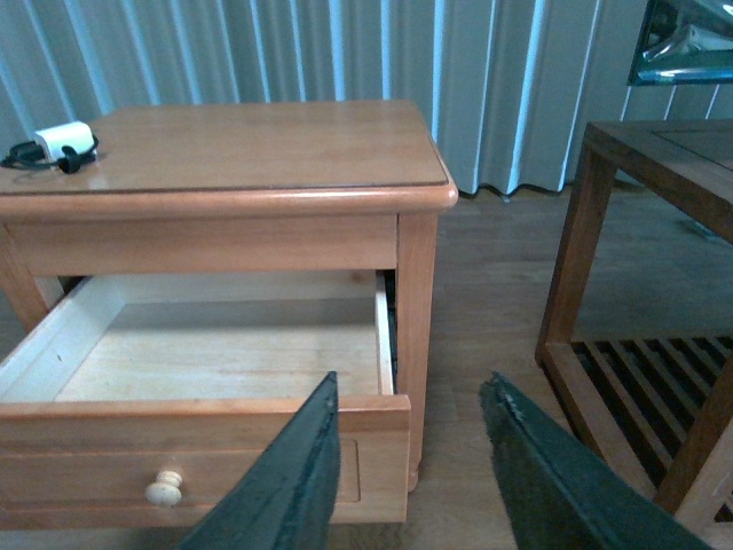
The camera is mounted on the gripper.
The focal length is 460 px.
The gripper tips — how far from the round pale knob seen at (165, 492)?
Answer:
0.308m.
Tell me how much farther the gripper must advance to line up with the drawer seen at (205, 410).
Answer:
0.150m.
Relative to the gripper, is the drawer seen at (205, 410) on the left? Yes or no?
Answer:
Yes.
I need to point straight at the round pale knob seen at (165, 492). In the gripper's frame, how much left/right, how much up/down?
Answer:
0.156m left; 0.230m down.
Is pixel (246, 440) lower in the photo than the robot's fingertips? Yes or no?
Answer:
Yes.
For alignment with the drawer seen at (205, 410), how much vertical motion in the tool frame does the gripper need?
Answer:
0.165m down.
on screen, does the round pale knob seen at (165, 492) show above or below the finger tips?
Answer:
Below.
